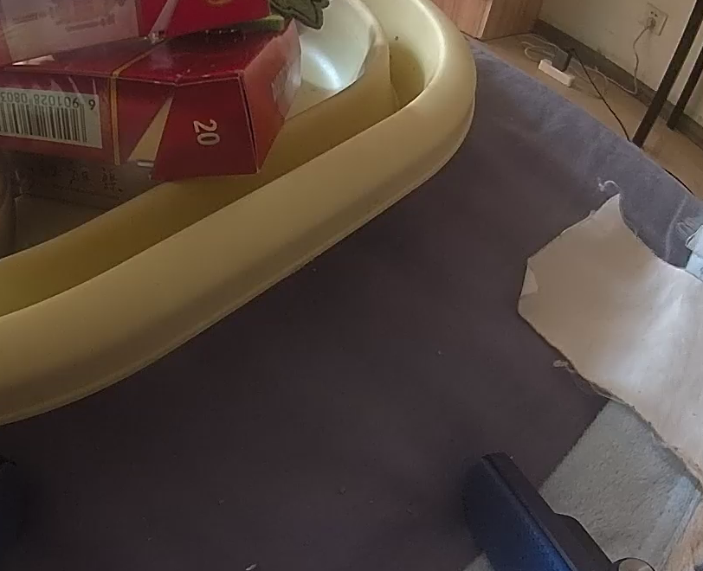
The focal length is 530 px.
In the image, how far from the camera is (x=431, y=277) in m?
0.150

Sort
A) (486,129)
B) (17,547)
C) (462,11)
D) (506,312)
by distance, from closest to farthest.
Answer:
(17,547), (506,312), (486,129), (462,11)

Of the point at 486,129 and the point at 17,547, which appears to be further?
the point at 486,129

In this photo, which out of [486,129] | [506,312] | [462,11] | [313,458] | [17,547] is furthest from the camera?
[462,11]

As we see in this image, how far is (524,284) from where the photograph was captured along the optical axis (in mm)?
156

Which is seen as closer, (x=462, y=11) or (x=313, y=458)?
(x=313, y=458)

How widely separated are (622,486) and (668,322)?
6.4cm

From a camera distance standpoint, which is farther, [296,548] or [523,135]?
[523,135]

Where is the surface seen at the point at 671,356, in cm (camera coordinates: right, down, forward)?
(10.3, 2.0, 14.7)

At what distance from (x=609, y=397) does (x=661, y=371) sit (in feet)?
0.082

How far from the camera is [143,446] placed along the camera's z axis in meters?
0.103

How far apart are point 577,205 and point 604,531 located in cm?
11.5

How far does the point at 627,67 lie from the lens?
59.35 inches

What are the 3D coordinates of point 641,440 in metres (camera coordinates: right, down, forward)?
(0.082, 0.040, 0.128)

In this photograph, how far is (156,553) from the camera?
0.090m

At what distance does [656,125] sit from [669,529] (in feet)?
5.654

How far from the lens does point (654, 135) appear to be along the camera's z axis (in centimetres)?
140.2

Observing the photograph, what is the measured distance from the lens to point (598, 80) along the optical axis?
151.4 centimetres

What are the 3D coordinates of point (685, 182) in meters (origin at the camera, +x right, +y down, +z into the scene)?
(0.953, -0.288, 1.274)

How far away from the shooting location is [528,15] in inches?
60.90

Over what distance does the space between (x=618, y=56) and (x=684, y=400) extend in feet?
5.831

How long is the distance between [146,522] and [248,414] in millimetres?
33

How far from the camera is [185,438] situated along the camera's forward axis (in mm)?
107
